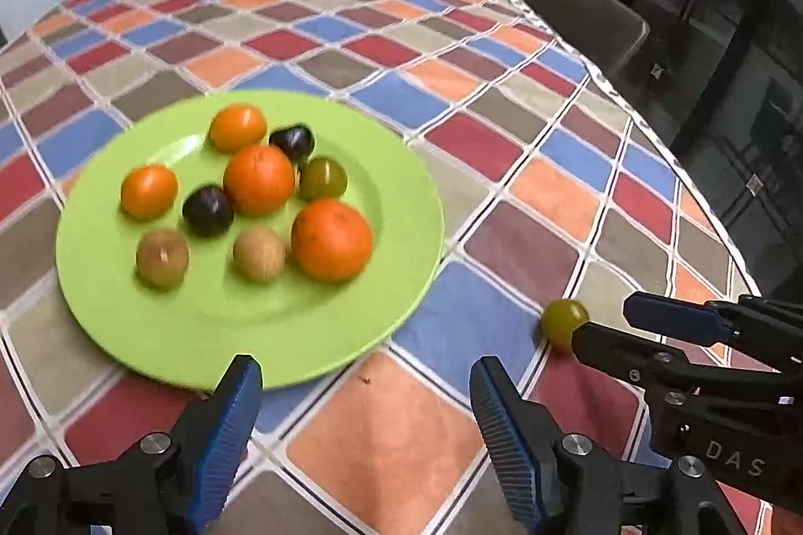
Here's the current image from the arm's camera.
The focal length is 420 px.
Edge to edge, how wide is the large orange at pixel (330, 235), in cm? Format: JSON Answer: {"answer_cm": 3.9}
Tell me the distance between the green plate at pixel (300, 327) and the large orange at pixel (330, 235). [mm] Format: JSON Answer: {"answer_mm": 44}
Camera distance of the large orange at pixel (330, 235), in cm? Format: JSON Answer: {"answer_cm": 19.1}
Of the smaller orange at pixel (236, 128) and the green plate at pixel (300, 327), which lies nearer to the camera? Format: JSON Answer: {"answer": "green plate"}
